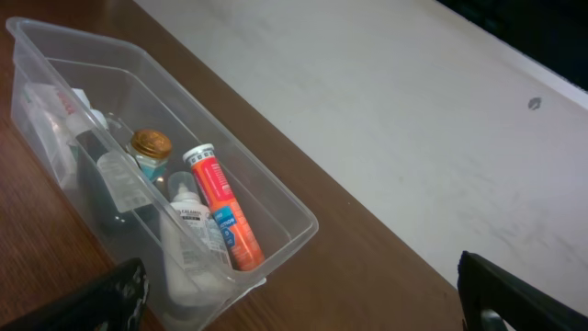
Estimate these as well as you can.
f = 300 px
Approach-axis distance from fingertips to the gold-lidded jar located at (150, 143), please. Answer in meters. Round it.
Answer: 0.22 m
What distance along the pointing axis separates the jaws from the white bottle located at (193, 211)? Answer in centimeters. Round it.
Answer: 18 cm
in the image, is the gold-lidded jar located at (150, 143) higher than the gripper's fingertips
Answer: yes
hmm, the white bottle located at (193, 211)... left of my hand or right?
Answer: left
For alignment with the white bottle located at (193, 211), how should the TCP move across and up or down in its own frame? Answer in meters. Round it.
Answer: left by 0.10 m, then down by 0.09 m
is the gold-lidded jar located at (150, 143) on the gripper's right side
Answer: no
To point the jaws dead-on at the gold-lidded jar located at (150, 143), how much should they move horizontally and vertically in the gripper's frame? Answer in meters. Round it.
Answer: left by 0.15 m, then down by 0.04 m
